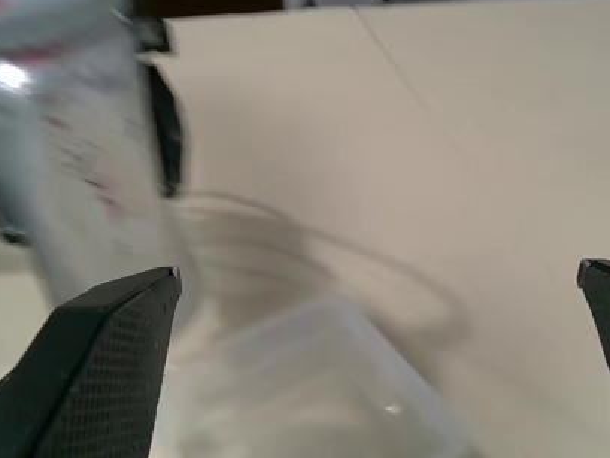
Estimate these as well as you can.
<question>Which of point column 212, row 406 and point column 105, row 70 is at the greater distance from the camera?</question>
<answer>point column 212, row 406</answer>
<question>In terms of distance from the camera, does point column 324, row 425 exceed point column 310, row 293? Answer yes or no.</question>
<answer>no</answer>
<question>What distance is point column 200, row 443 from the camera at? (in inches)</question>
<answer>10.9 inches</answer>
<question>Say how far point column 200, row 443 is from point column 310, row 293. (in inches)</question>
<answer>4.2 inches</answer>
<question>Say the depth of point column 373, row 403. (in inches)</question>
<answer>11.4 inches</answer>
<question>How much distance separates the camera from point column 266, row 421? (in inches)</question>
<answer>11.2 inches</answer>
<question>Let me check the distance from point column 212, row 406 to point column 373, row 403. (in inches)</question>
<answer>3.1 inches</answer>
